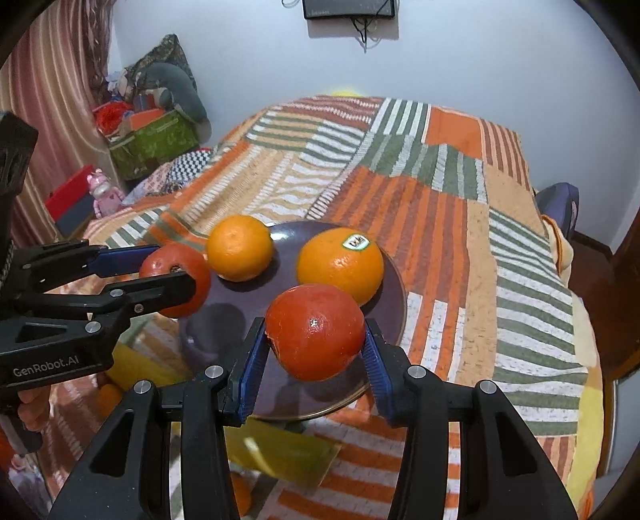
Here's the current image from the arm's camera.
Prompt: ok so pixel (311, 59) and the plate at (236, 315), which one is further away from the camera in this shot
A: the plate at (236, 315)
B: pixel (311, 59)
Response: B

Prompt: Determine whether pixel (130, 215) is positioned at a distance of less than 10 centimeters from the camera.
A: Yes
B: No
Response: B

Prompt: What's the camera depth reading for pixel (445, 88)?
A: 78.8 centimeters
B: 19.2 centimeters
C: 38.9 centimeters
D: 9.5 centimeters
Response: A

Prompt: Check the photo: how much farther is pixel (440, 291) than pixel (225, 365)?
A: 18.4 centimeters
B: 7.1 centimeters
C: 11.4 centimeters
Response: C

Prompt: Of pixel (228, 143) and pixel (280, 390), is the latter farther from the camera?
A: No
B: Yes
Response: A

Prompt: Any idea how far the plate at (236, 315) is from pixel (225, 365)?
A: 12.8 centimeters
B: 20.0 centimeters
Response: A

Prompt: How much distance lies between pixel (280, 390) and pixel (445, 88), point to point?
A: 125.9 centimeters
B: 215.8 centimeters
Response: A

